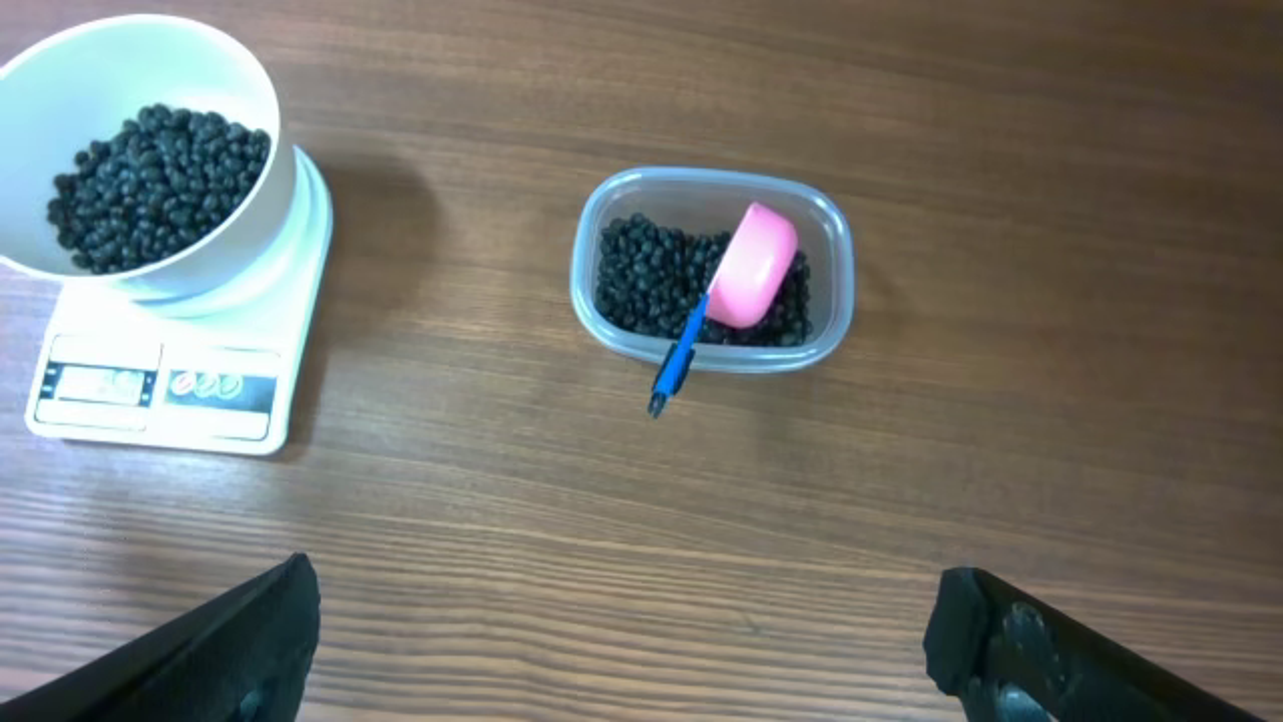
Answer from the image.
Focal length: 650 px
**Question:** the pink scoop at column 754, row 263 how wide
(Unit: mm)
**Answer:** 37 mm

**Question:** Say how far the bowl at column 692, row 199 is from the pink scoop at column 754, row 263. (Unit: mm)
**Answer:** 69 mm

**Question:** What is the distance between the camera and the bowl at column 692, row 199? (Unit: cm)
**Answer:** 40.4 cm

